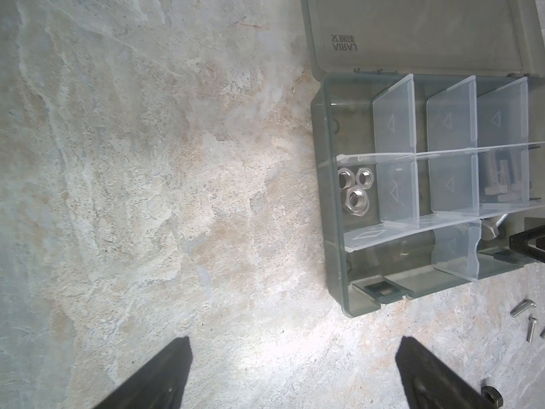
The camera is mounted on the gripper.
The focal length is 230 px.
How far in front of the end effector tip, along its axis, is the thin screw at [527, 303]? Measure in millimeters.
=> 187
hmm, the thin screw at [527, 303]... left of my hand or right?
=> right
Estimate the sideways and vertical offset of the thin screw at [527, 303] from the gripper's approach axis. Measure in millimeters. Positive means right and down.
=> [353, 174]
